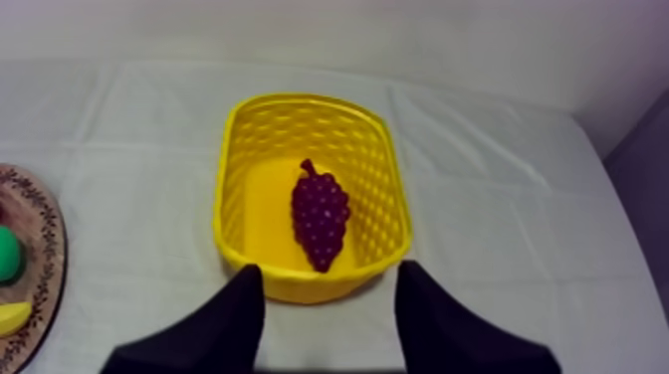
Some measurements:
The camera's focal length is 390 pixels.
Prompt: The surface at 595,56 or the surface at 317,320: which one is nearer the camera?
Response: the surface at 317,320

